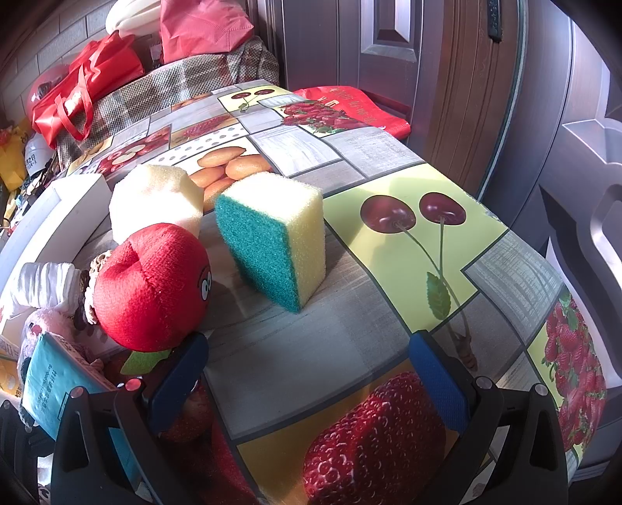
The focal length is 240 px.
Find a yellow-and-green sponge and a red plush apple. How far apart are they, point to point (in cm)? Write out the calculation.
Yellow-and-green sponge: at (275, 240), depth ~ 8.6 cm
Red plush apple: at (152, 287), depth ~ 8.0 cm
Offset in the image plane ~ 5.3 cm
Depth offset = 8.6 - 8.0 = 0.6 cm
Straight-line distance = sqrt(offset in the image plane**2 + depth offset**2) = sqrt(5.3**2 + 0.6**2) = 5.3 cm
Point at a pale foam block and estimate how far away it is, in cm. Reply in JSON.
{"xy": [155, 202], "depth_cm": 10.3}
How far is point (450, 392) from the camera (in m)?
0.064
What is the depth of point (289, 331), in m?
0.116
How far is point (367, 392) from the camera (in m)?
0.096
